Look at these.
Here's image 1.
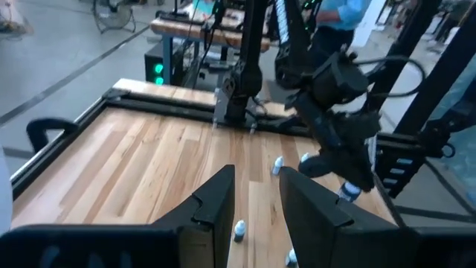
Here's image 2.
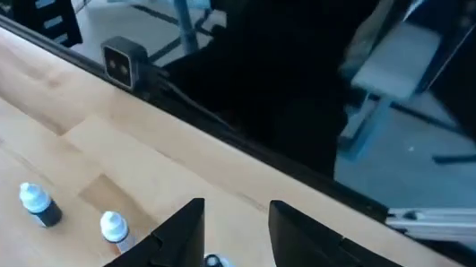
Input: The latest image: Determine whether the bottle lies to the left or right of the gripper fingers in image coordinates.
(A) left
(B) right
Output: (A)
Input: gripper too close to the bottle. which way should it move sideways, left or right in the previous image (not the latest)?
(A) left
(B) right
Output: (A)
